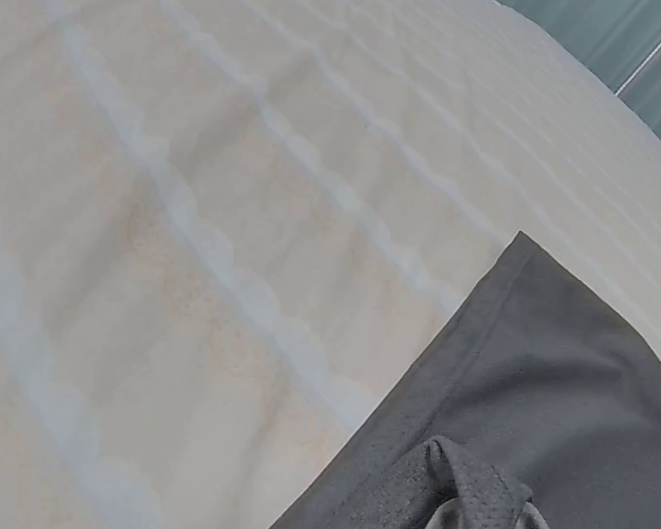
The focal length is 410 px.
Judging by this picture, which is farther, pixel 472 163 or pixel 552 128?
pixel 552 128

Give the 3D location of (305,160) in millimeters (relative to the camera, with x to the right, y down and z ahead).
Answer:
(-14, -55, 226)

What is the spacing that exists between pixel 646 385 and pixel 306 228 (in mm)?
213

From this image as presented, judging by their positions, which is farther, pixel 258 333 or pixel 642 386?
pixel 642 386

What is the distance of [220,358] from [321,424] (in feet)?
0.13

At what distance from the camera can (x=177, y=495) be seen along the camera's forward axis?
0.373 ft

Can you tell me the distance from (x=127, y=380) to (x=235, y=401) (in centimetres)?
3.5

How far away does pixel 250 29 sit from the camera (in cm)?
29.4

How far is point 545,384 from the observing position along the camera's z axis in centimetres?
16.7

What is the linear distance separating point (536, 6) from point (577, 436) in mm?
1763

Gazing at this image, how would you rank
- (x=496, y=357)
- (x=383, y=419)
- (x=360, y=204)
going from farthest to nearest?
1. (x=360, y=204)
2. (x=496, y=357)
3. (x=383, y=419)

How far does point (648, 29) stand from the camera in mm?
1072

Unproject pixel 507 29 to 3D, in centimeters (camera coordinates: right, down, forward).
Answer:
(34.2, -51.8, 77.1)

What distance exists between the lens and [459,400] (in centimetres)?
15.1

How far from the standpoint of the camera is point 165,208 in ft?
0.57

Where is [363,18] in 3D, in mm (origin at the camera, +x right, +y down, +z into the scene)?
(20, -255, 407)

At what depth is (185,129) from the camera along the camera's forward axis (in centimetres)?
20.5

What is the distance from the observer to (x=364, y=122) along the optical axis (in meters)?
0.27

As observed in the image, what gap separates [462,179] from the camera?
0.899ft

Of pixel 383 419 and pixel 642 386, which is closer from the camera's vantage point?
pixel 383 419

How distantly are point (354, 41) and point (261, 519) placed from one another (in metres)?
0.36

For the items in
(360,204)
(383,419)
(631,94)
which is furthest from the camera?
(631,94)

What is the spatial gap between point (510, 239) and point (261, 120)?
0.546ft
